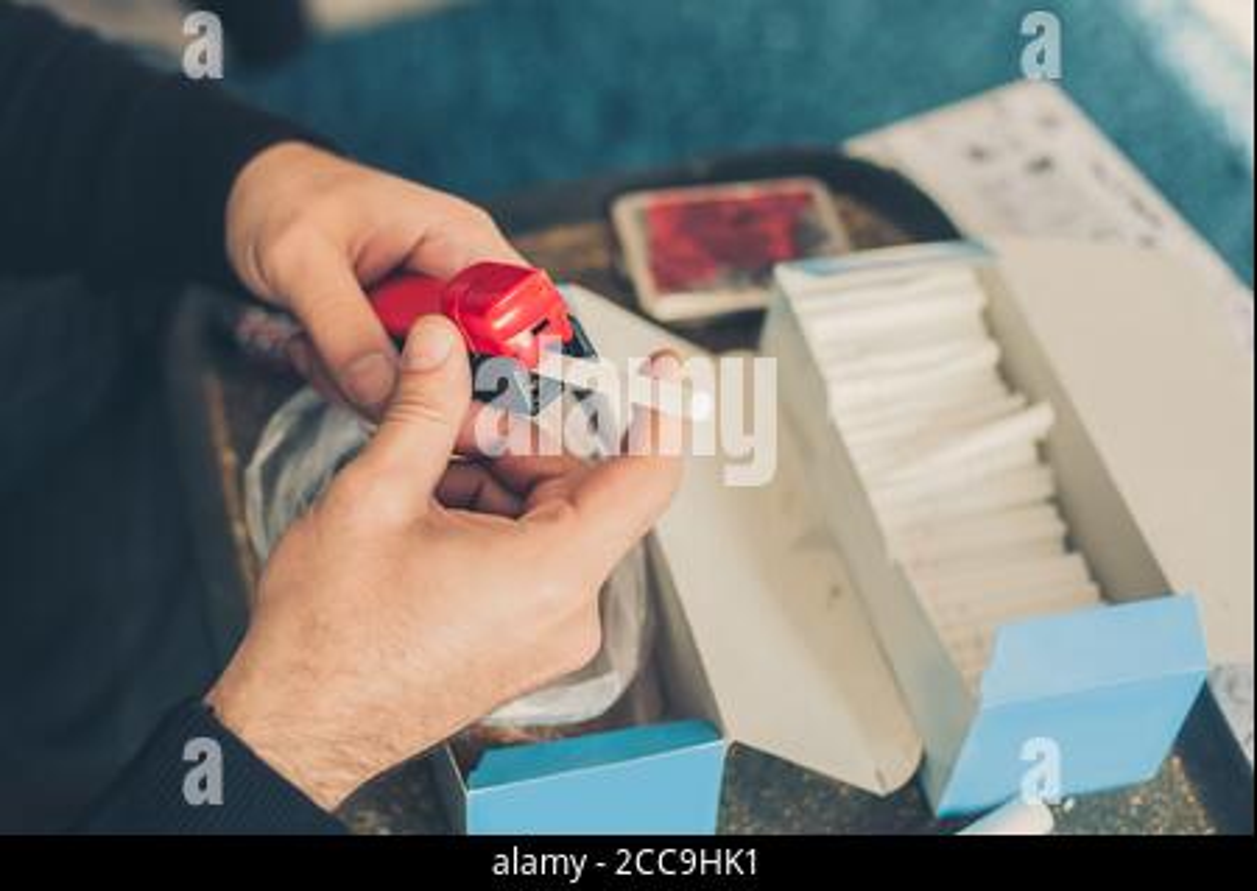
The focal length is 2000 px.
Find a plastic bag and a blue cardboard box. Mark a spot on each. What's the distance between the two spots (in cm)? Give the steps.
Plastic bag: pixel (336, 445), depth ≈ 74.5 cm
Blue cardboard box: pixel (1110, 498), depth ≈ 72.8 cm
Gap in the image plane ≈ 28.5 cm
Depth gap = 74.5 − 72.8 = 1.7 cm
Total distance = √(gap in the image plane² + depth gap²) = √(28.5² + 1.7²) = 28.6 cm
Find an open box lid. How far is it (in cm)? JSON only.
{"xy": [772, 607], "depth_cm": 73.6}
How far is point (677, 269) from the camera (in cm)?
87.4
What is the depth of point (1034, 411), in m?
0.756
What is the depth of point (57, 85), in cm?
82.7
